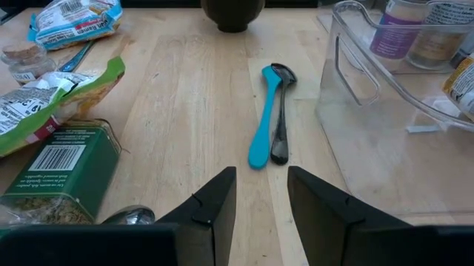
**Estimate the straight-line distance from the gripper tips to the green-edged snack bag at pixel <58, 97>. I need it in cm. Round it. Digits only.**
15

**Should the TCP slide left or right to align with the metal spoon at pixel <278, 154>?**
right

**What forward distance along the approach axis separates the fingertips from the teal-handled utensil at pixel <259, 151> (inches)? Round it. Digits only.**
4

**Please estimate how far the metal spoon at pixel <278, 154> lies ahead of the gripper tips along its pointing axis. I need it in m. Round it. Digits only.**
0.11

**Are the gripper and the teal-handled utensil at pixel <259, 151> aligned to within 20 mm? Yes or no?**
no

